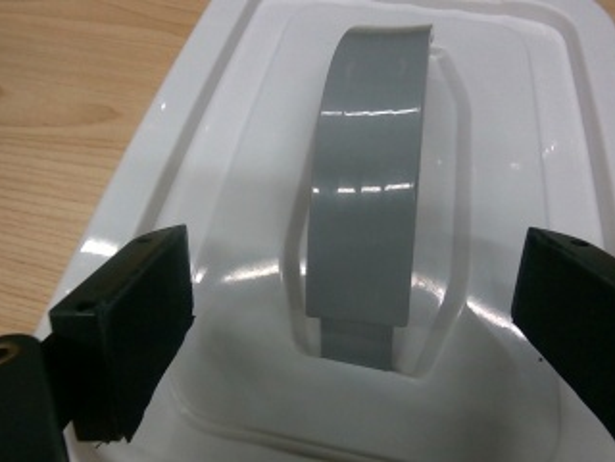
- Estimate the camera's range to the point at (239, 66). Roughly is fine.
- 0.17 m.
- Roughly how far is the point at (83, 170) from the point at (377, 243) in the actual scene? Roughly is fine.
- 0.11 m.
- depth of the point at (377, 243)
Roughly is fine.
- 0.09 m.
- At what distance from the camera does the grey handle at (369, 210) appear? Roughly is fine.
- 0.09 m.
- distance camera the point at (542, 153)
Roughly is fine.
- 0.15 m.
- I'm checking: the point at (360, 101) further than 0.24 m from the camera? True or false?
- False.
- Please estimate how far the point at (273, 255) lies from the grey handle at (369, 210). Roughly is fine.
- 0.05 m.
